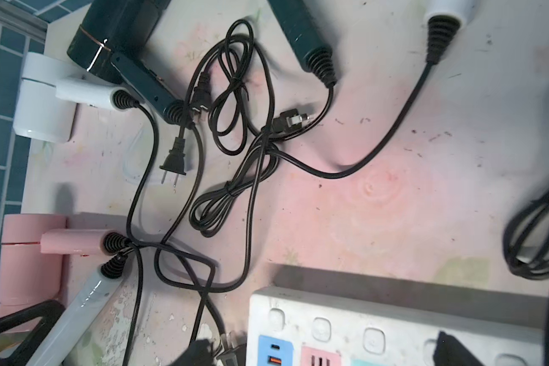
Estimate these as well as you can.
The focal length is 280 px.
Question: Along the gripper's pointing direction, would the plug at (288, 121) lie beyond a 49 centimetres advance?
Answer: nope

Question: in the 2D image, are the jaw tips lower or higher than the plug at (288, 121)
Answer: lower

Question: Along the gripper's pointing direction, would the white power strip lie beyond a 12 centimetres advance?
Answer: nope

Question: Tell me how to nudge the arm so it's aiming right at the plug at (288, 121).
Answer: left: 2.8 centimetres, then up: 1.8 centimetres

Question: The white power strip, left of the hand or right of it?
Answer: right

